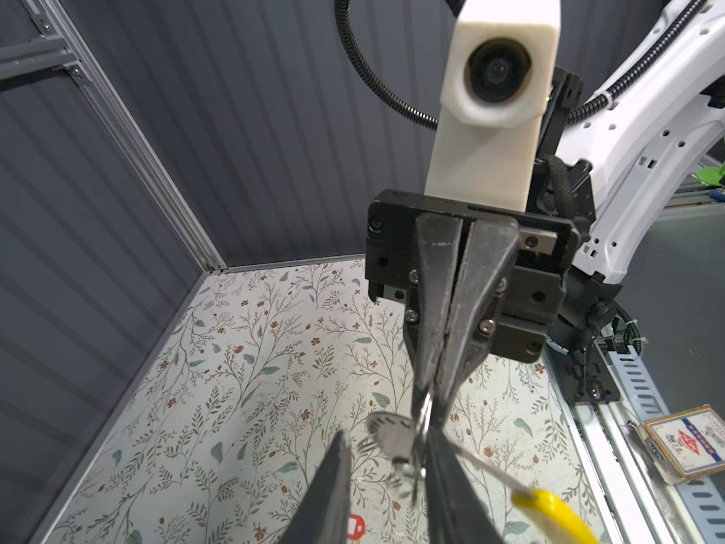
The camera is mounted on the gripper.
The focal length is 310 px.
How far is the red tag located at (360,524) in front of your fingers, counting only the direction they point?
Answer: 0.14 m
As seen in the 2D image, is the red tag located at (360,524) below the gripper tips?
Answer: yes
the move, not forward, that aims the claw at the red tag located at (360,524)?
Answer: 0.03 m to the left and 0.33 m down
